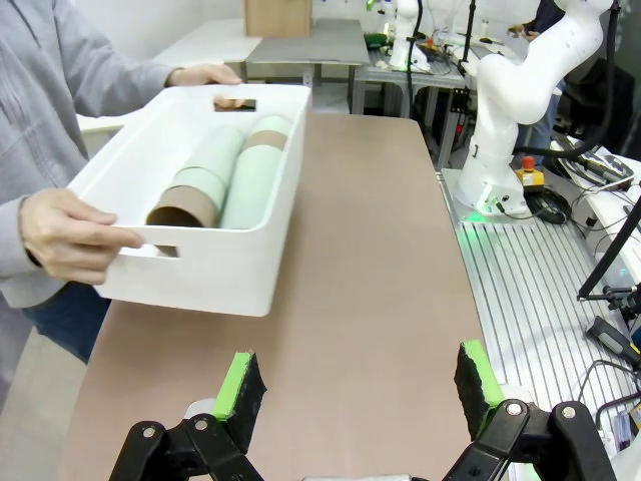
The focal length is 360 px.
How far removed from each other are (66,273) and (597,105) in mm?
3055

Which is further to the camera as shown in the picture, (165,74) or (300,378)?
(165,74)

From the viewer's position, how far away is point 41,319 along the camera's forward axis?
55.6 cm

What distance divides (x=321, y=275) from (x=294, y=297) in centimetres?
6.0

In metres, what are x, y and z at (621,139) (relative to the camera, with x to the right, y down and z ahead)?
(2.413, -0.868, 2.117)

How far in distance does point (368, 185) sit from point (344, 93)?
152.9cm

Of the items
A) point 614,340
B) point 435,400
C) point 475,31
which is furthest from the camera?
point 475,31

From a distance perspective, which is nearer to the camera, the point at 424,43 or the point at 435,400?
the point at 435,400

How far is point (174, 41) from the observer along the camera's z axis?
2346 mm

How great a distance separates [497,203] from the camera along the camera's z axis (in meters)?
0.885

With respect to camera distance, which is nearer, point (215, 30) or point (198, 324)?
point (198, 324)

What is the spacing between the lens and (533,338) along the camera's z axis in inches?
26.00

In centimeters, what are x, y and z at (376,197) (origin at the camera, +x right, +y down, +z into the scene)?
(11.2, -10.2, 73.2)

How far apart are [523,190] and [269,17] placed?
5.719ft

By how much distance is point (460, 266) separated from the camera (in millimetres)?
610

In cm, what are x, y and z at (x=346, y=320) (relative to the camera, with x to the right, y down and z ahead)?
(3.7, 10.7, 53.1)

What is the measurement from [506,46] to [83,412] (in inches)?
125.81

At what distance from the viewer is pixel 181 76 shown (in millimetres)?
558

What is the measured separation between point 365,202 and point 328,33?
6.105 ft

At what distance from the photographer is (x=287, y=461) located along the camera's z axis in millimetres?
385

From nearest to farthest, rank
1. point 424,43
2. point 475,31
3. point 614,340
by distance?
1. point 614,340
2. point 424,43
3. point 475,31

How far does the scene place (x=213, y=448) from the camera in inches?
3.19

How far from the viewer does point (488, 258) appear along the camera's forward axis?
812 millimetres
